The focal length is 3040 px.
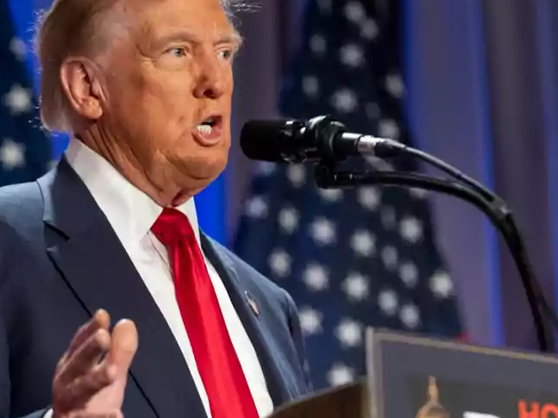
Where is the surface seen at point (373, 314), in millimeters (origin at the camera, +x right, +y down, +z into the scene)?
(240, 269, 7764)

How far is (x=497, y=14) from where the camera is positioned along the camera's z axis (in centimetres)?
884

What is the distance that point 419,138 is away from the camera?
837cm

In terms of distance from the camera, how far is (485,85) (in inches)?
343

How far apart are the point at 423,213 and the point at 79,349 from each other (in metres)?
5.62

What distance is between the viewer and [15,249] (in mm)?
3719

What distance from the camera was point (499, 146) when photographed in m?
8.71

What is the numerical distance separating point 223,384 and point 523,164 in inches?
196

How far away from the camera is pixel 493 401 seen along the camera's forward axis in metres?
2.45

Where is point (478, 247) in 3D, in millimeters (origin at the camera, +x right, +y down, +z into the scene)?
(546, 106, 8335)

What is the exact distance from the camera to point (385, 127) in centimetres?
821

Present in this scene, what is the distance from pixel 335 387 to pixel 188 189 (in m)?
1.96

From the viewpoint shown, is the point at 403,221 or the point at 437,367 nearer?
the point at 437,367

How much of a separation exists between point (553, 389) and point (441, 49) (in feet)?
19.9

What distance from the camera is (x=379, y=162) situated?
8.17 meters

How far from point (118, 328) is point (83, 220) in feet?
4.60

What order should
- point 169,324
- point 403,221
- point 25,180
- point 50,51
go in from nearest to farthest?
point 169,324
point 50,51
point 25,180
point 403,221

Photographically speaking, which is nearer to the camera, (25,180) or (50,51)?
(50,51)

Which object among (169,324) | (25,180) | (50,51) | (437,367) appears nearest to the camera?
(437,367)

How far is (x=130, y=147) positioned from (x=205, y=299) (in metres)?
0.34

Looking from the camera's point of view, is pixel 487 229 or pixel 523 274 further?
pixel 487 229

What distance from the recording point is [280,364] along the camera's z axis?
13.8ft

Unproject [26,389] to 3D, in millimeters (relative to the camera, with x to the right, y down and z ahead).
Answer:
(-294, 211, 3545)
